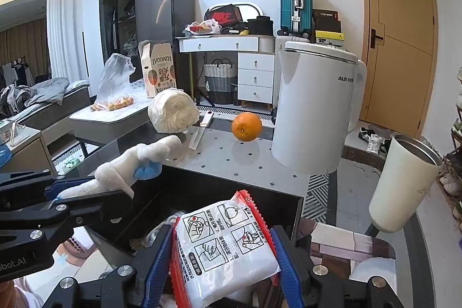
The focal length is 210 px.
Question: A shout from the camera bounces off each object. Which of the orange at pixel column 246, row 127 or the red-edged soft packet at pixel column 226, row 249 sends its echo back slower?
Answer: the orange

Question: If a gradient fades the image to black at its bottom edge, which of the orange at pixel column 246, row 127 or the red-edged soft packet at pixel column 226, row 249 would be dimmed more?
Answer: the red-edged soft packet

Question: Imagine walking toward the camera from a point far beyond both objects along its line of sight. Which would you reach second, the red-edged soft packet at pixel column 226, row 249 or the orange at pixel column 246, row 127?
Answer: the red-edged soft packet

